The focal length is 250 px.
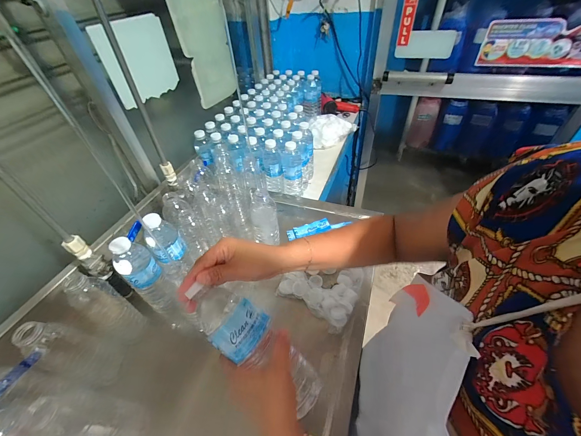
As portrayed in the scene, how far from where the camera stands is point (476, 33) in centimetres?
161.7

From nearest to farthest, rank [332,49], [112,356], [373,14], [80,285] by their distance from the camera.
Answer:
[80,285]
[112,356]
[373,14]
[332,49]

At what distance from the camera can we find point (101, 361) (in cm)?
44.6

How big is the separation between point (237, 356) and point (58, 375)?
0.327 m

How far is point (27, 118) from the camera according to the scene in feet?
2.200

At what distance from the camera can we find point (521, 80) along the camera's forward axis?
107.0 cm

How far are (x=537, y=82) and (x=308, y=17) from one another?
3.365 ft

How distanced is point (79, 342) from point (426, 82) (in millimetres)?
1454

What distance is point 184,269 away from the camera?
54.4cm

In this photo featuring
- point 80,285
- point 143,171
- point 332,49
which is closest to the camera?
point 80,285

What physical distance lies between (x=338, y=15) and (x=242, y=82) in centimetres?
53.4

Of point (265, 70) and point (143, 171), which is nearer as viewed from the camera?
point (143, 171)

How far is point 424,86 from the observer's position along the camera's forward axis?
1159 mm

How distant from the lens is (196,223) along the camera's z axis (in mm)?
505

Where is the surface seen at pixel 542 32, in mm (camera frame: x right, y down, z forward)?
(949, -700, 943)

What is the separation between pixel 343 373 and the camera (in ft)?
1.515

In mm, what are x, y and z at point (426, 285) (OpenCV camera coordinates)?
(156, 78, 288)

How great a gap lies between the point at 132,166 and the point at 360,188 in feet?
4.690

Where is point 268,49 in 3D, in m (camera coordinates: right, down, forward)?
(-0.103, -0.795, 1.184)

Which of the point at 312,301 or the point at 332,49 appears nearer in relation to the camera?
the point at 312,301

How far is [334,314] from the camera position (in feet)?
1.688

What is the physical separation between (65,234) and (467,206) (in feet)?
2.037
